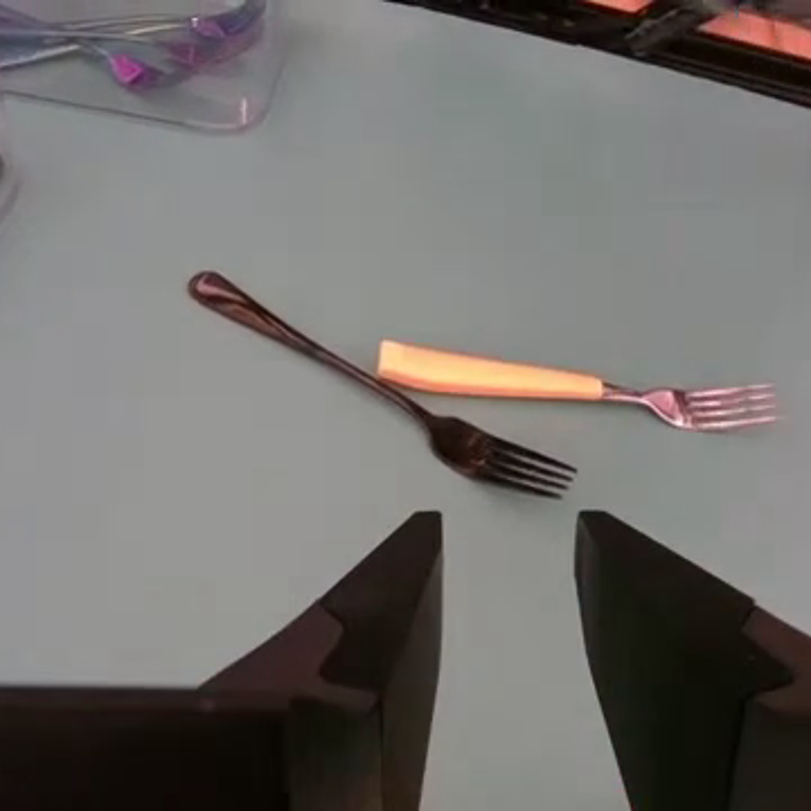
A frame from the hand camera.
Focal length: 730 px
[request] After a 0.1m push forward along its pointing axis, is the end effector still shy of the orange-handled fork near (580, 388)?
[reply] Yes.
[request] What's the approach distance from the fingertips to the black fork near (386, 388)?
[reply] About 0.226m.
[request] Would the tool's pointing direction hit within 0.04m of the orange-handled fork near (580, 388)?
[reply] No.
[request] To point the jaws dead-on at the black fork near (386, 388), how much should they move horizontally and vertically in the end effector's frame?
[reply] 0.035m to the left / 0.050m down.
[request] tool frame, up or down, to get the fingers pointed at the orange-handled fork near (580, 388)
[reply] Down.
